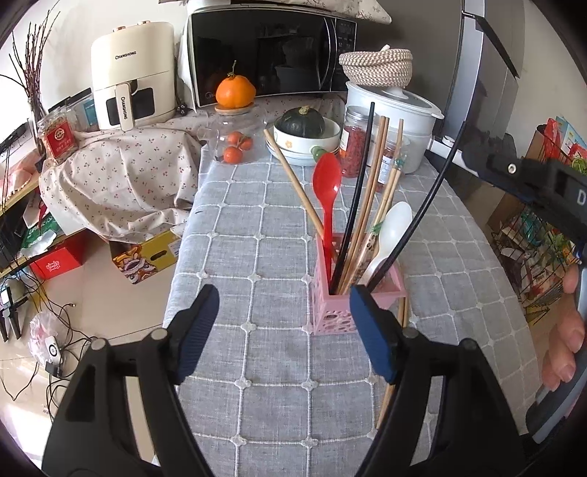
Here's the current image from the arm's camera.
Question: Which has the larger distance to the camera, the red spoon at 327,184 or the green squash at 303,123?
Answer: The green squash

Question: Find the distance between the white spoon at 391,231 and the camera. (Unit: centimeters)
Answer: 19.1 cm

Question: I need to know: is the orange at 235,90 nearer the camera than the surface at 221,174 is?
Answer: Yes

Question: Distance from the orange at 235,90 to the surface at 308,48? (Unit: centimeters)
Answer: 26.3 cm

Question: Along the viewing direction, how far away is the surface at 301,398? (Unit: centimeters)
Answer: 18.8 cm

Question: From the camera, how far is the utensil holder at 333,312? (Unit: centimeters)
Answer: 19.3 cm

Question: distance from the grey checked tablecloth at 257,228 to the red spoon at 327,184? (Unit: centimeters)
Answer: 18.0 cm

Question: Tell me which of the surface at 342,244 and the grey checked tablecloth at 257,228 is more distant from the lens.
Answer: The grey checked tablecloth at 257,228

